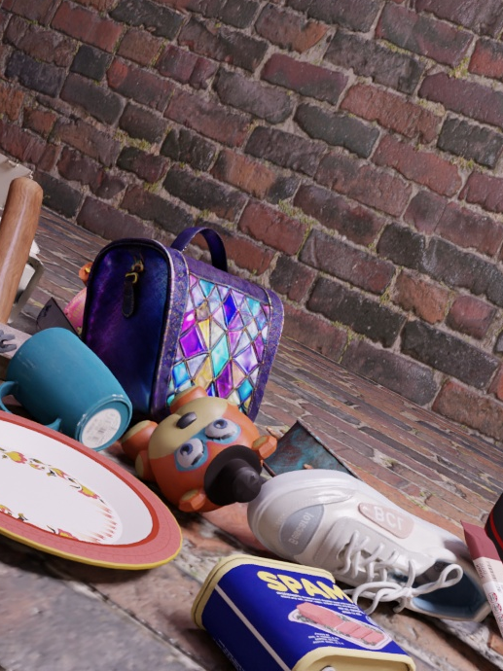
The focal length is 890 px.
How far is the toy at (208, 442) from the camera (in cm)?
79.8
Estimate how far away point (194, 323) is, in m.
0.915
